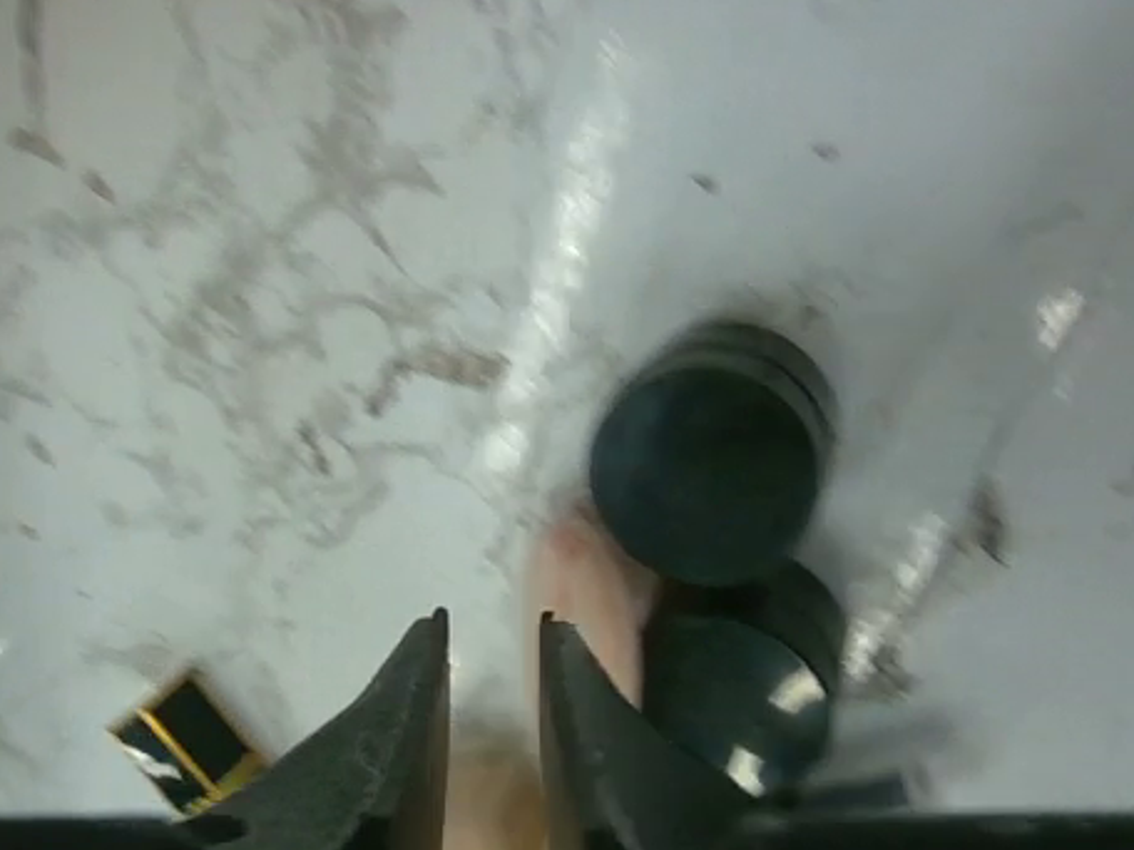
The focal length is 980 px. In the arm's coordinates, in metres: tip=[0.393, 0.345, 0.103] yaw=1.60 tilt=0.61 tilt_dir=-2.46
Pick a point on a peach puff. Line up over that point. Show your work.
Peach puff: at (570, 572)
Spot straight below the gripper: (599, 518)
Offset right in the image ≈ -0.007 m
Offset up in the image ≈ -0.017 m
Image right, in the arm's axes = (cos(yaw), sin(yaw)) = (cos(1.60), sin(1.60)) = (-0.029, 1.000)
Image up, in the arm's axes = (-sin(yaw), cos(yaw)) = (-1.000, -0.029)
Move = offset right · image right + offset up · image up = -0.007 · (-0.029, 1.000) + (-0.017) · (-1.000, -0.029) = (0.017, -0.007) m
Target = tip + move = (0.393, 0.345) + (0.017, -0.007) = (0.410, 0.338) m
Length of the move = √(0.017² + (-0.007)²) = 0.018 m
Lined up before moving (within 0.02 m)? 0.018 < 0.02, so yes
